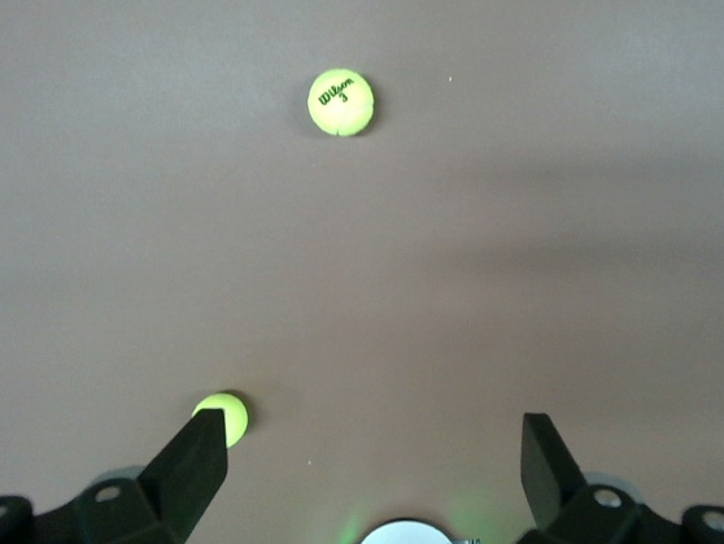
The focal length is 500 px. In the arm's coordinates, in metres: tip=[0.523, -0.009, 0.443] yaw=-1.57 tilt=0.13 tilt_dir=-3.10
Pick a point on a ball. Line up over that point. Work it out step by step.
Ball: at (340, 101)
Spot straight below the gripper: (395, 221)
Error right in the picture ~ -0.050 m
Error up in the picture ~ 0.134 m
Picture right, in the arm's axes = (cos(yaw), sin(yaw)) = (cos(-1.57), sin(-1.57)) = (0.001, -1.000)
Picture up, in the arm's axes = (-sin(yaw), cos(yaw)) = (1.000, 0.001)
Move = error right * picture right + error up * picture up = -0.050 * (0.001, -1.000) + 0.134 * (1.000, 0.001) = (0.134, 0.050) m
Goal = tip + move = (0.523, -0.009) + (0.134, 0.050) = (0.657, 0.041) m
Length of the move = sqrt(0.134**2 + 0.050**2) = 0.143 m
Already lined up (within 0.02 m)? 0.143 >= 0.02, so no
